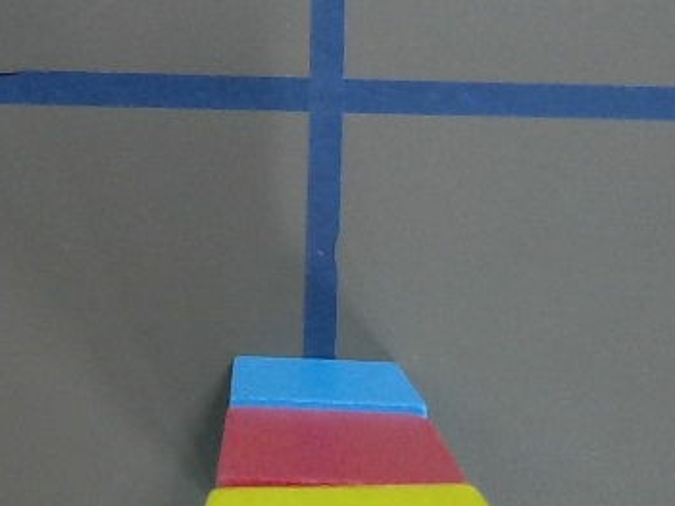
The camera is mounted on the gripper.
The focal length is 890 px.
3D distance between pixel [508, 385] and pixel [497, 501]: 4 centimeters
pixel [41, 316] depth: 26 centimeters
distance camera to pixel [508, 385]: 28 centimeters
